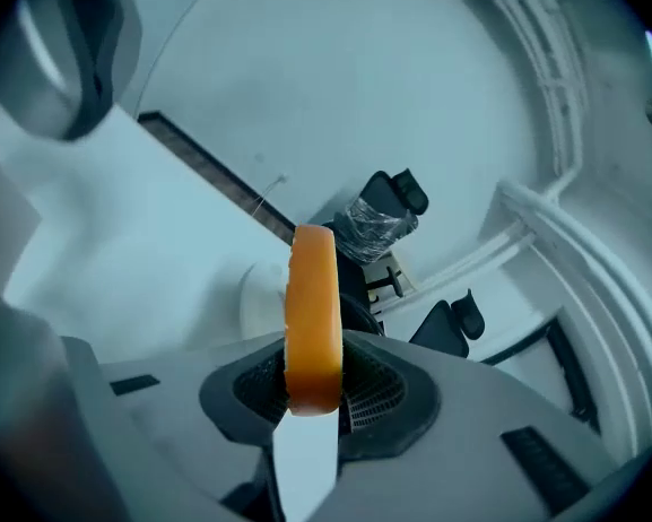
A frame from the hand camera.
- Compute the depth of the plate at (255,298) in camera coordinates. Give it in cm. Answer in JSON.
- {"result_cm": 20.0}
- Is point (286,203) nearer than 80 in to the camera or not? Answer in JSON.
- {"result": true}
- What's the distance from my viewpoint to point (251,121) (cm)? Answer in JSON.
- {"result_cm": 101.1}
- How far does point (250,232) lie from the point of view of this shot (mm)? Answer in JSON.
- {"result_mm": 253}
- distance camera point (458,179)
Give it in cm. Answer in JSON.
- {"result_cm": 124.2}
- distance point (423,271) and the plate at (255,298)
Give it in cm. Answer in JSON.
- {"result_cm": 218.0}
